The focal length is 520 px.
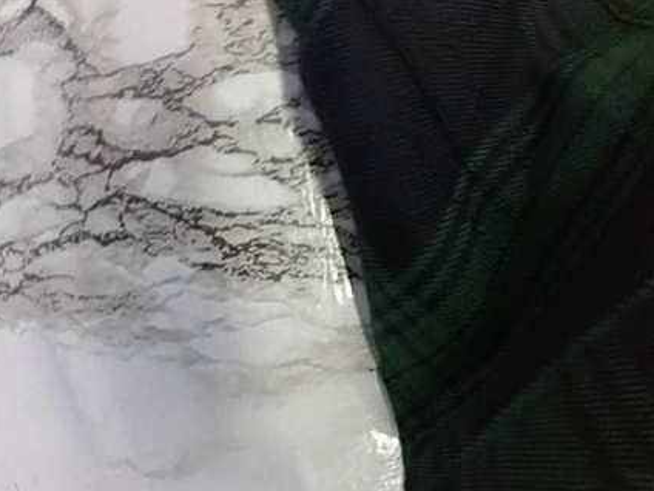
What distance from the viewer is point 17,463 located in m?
0.114

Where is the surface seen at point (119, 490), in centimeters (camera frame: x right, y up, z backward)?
(-5.6, -6.2, -11.8)

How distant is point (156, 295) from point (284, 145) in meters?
0.045

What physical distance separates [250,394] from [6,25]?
0.109 metres

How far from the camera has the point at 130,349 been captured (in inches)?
4.58

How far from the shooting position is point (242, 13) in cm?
11.3

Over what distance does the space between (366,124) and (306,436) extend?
7.6 cm

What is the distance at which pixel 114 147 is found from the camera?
112mm

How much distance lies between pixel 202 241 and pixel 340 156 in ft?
0.121

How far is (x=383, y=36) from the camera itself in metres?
0.108

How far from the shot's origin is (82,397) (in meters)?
0.115

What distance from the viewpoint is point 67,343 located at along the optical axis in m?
0.114

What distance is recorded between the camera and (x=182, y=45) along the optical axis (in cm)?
11.2

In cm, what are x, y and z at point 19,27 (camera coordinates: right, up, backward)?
(-7.6, 5.2, -10.5)

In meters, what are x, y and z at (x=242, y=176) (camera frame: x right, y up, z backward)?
(-0.019, 0.015, -0.117)

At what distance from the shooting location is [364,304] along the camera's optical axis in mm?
124

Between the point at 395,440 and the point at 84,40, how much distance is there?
4.95 inches
